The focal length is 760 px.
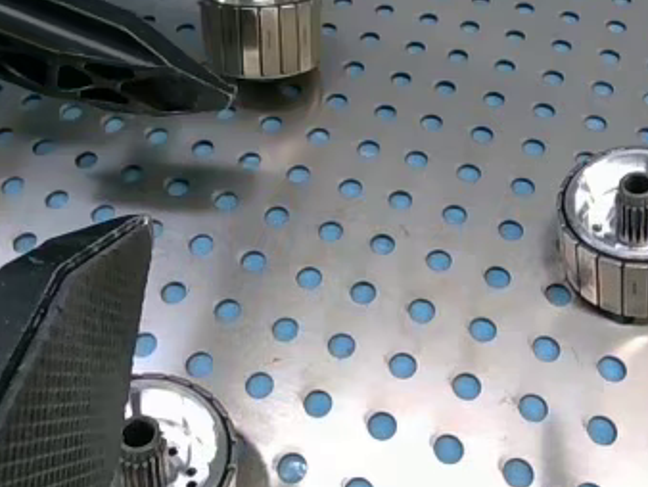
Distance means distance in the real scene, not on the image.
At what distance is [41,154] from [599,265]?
15.8cm

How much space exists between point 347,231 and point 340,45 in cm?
7.1

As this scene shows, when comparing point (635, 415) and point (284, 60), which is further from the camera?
point (284, 60)

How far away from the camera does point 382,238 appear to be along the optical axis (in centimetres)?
20.0

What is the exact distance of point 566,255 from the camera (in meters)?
0.18

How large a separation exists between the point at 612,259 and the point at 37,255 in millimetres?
131

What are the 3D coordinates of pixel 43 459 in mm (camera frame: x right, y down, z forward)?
(-25, 19, 69)

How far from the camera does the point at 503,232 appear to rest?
0.655 feet

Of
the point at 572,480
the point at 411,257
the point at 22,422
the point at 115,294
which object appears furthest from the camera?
the point at 411,257

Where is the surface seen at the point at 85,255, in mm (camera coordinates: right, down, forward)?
(-27, 1, 85)

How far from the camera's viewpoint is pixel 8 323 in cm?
7.1

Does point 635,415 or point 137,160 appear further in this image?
point 137,160

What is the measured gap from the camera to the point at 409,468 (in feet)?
0.54

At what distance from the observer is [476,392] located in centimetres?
17.6

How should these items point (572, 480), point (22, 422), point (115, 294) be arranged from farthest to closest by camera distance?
point (572, 480) → point (115, 294) → point (22, 422)

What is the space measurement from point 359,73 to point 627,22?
3.52 inches

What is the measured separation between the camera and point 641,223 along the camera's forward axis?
0.563ft

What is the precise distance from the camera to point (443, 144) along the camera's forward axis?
0.21 metres

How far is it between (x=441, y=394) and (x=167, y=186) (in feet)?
0.31

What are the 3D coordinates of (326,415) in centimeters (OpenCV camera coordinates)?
(0.1, 3.8, 17.3)

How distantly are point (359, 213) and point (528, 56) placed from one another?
7.9 centimetres

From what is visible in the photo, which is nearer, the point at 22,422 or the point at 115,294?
the point at 22,422

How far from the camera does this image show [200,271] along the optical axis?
195 millimetres
